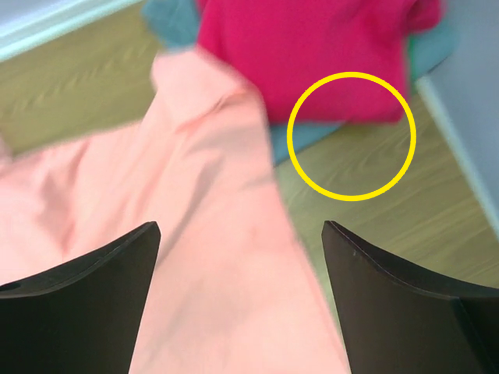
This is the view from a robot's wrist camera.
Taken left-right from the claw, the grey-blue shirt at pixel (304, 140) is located 63 mm right.
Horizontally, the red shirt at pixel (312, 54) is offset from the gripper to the right.
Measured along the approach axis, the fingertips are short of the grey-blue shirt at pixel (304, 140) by 166 mm.
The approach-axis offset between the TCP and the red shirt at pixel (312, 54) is 181 mm.
